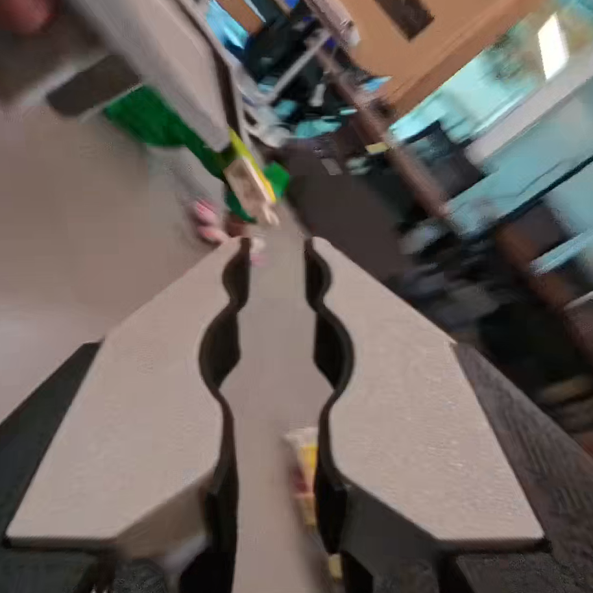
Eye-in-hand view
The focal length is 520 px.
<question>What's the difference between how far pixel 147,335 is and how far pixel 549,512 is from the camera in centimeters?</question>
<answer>2.9 cm.</answer>
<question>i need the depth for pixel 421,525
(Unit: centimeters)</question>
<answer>6.6 cm.</answer>
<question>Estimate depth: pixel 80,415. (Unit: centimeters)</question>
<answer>8.0 cm.</answer>
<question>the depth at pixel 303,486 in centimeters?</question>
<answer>27.0 cm.</answer>
